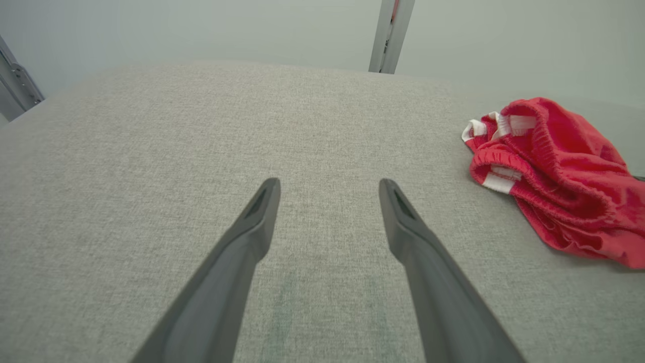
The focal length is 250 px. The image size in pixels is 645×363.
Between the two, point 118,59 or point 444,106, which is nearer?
point 444,106

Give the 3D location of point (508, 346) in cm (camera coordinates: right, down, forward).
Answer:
(3.9, 3.6, 4.9)

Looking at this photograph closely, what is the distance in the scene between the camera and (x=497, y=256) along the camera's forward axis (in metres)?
0.167

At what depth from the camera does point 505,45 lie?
0.637m

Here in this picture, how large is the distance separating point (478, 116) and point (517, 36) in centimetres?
54.5

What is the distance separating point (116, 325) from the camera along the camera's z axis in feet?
0.403

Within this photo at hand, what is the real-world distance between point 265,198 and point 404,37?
682 mm

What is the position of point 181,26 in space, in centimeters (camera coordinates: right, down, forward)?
(-33.8, -35.7, 57.5)

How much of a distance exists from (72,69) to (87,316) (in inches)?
32.11

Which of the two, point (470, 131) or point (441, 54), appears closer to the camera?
point (470, 131)

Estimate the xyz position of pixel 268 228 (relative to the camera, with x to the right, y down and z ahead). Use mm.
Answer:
(-19, 19, 87)

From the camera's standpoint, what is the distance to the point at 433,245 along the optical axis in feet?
0.238

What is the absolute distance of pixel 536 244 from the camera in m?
0.175

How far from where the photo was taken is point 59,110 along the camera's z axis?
0.827ft

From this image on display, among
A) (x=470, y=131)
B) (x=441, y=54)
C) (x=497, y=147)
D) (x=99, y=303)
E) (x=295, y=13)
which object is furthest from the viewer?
(x=441, y=54)

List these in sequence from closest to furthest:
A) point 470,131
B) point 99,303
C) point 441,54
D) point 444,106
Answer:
1. point 99,303
2. point 470,131
3. point 444,106
4. point 441,54

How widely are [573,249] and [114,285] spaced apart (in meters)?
0.297

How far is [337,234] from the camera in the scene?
16.9cm

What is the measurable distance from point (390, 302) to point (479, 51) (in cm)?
75.4

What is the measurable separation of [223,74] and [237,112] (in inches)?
4.26

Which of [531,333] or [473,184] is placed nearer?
[531,333]

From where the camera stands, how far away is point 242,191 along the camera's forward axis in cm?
18.6

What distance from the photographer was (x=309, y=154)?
22.0 cm
